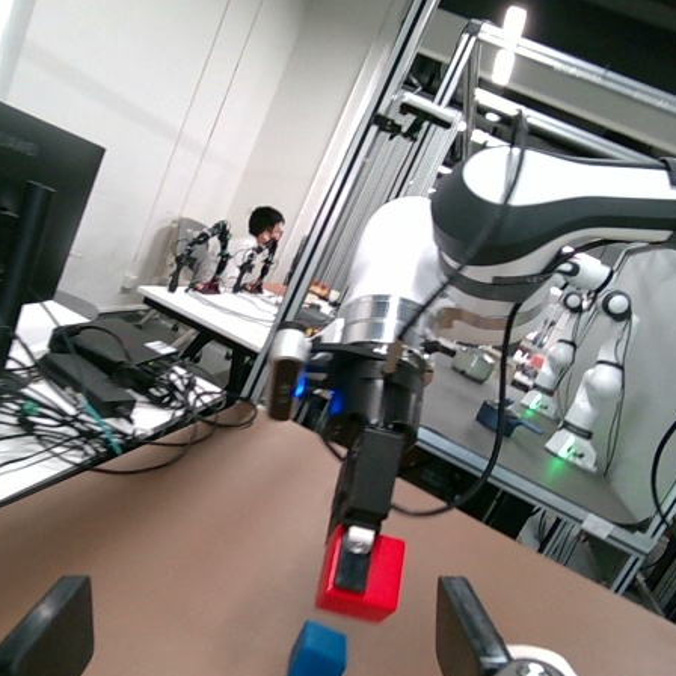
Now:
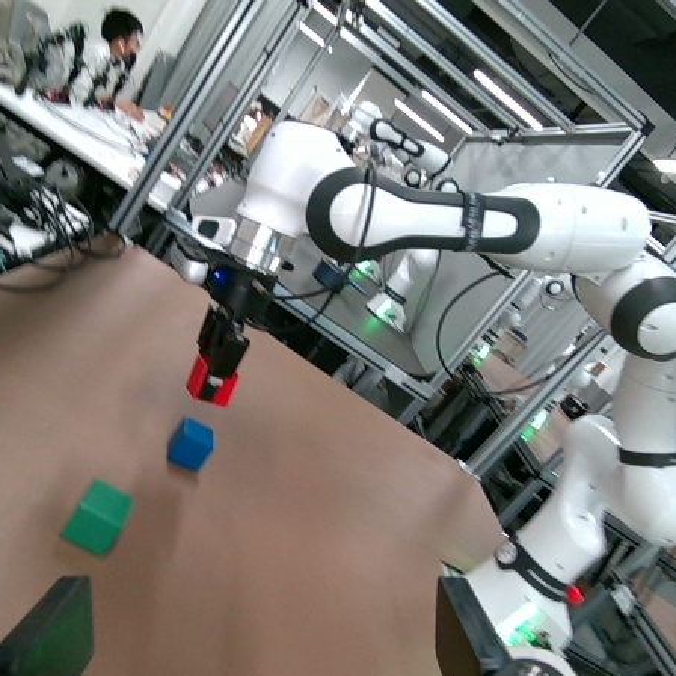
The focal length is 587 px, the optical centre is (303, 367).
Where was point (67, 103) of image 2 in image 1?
[216, 292]
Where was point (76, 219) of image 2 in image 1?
[206, 393]
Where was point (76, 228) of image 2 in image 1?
[205, 402]
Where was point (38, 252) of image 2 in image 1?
[161, 432]
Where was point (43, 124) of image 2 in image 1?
[191, 312]
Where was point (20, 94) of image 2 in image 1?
[173, 291]
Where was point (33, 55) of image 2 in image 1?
[182, 255]
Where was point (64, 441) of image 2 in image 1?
[144, 668]
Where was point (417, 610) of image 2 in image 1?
out of view
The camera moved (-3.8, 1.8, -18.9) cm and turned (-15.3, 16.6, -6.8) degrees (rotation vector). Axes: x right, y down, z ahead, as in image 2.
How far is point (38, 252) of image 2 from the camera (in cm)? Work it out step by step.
In image 1: (161, 432)
Lens distortion: small
Corrected for the turn = (161, 432) rotated by (15.3, -16.6, 6.8) degrees = (-40, 241)
Shift in x = -40 - 38 = -78 px
Pixels from centre = -40 - 303 = -343 px
Depth = (focal length * move right - pixels from centre * move ahead) / shift = (587 * (-3.8) - (-343) * (-18.9)) / (-78) = (-2230.6 - 6482.7) / (-78) = -8713.3 / (-78) = 111.7 cm
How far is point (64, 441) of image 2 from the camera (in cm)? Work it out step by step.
In image 1: (144, 668)
Lens distortion: small
Corrected for the turn = (144, 668) rotated by (15.3, -16.6, 6.8) degrees = (-63, 485)
Shift in x = -63 - 64 = -127 px
Pixels from centre = -63 - 303 = -366 px
Depth = (focal length * move right - pixels from centre * move ahead) / shift = (587 * (-3.8) - (-366) * (-18.9)) / (-127) = (-2230.6 - 6917.4) / (-127) = -9148 / (-127) = 72.0 cm
